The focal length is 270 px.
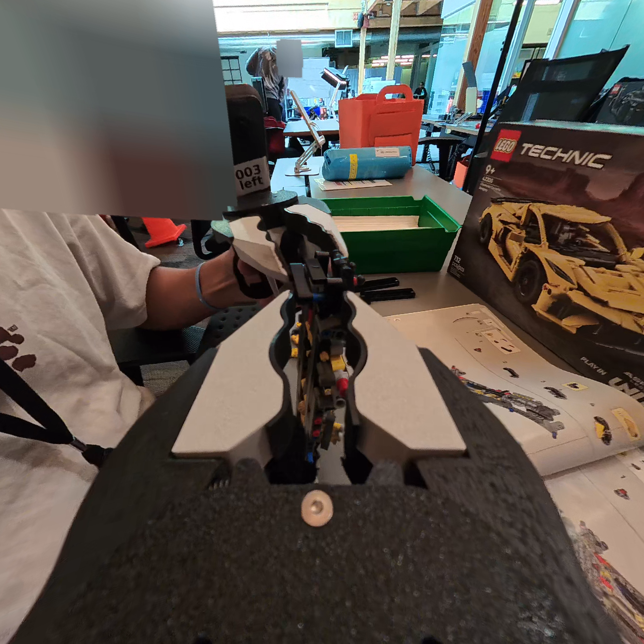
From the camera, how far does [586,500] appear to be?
0.255 m

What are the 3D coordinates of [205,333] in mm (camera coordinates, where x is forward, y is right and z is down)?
(412, -177, 18)

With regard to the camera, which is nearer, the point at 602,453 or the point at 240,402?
the point at 240,402

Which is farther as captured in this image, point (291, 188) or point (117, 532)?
point (291, 188)

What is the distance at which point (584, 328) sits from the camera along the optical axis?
1.167 feet

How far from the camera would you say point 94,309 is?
31.2cm

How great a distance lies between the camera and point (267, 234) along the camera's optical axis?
0.191 meters

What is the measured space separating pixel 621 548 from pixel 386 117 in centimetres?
144.6

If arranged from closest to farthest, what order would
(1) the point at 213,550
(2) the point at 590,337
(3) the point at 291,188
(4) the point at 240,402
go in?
1. (1) the point at 213,550
2. (4) the point at 240,402
3. (2) the point at 590,337
4. (3) the point at 291,188

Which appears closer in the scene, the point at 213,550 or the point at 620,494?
the point at 213,550

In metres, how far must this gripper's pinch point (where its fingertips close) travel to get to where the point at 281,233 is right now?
0.120

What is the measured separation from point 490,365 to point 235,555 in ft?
1.382

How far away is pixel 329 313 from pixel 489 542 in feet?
0.369

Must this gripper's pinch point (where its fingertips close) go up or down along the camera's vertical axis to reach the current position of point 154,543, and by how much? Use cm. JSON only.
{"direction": "down", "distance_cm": 5.2}

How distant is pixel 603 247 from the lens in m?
0.322

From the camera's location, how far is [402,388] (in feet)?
0.259

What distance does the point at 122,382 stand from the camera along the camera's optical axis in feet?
1.121

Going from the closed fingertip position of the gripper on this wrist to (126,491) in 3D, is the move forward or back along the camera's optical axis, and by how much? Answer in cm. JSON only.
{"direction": "back", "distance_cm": 9.7}

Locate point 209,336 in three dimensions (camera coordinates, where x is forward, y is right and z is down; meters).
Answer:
(0.408, -0.170, 0.023)

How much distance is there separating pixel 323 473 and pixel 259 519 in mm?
265

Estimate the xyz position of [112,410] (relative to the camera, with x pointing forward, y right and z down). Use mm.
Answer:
(306, -237, 100)

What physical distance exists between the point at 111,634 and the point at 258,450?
3.5 centimetres

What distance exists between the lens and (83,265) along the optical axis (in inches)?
12.91

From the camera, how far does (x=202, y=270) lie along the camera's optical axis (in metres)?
0.344

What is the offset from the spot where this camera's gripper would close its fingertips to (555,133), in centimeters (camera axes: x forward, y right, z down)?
(19.9, 30.4, -22.9)

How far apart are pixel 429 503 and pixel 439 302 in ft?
1.656

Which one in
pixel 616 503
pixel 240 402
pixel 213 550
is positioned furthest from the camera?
pixel 616 503
